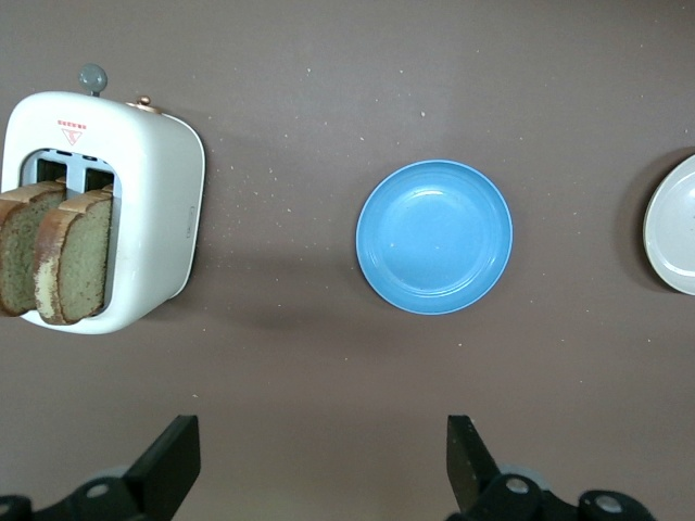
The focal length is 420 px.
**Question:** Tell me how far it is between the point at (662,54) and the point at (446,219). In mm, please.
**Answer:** 330 millimeters

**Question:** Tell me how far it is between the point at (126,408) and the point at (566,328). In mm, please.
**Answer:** 633 millimeters

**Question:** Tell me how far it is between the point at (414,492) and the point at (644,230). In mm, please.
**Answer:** 495 millimeters

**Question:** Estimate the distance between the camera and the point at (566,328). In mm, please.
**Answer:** 589 millimeters

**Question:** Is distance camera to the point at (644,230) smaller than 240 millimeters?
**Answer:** no

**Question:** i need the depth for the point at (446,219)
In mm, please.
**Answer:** 543 millimeters

